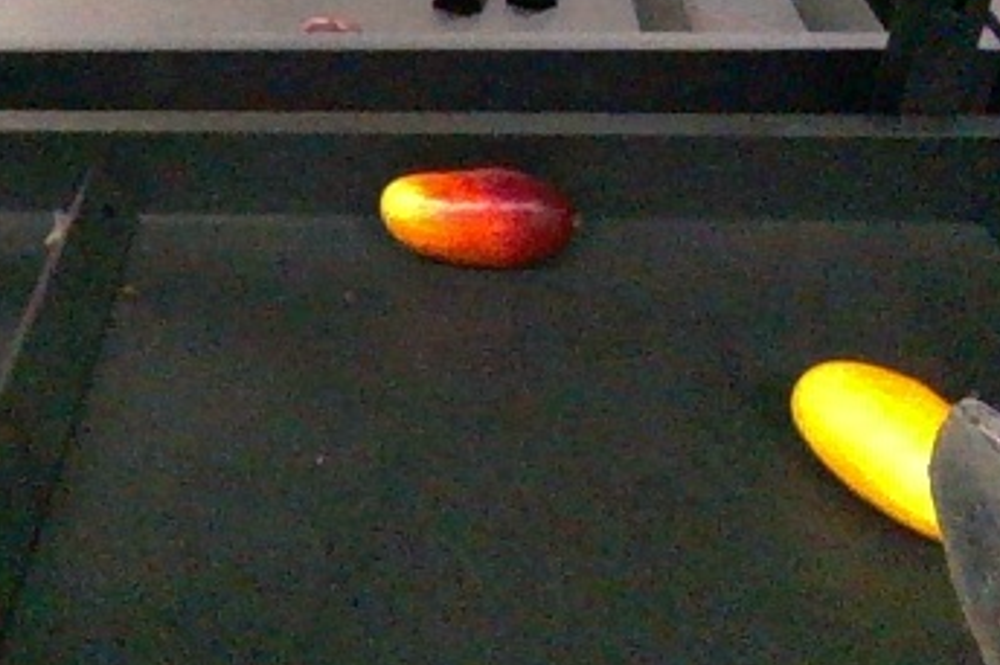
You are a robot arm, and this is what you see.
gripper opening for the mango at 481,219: 63 millimeters
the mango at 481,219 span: 129 millimeters
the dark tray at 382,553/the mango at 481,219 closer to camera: The dark tray
